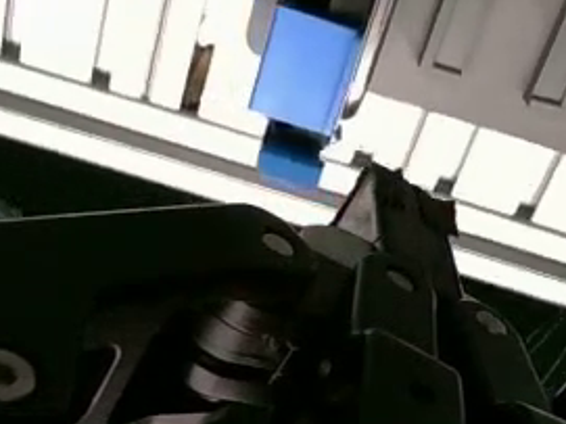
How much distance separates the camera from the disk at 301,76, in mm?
It's 194 mm away.
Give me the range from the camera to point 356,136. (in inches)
Looks like 14.5 in.
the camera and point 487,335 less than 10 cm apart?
no
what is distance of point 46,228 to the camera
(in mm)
95 mm, roughly.
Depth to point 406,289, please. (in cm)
Looks like 12.0 cm.
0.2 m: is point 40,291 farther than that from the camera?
no
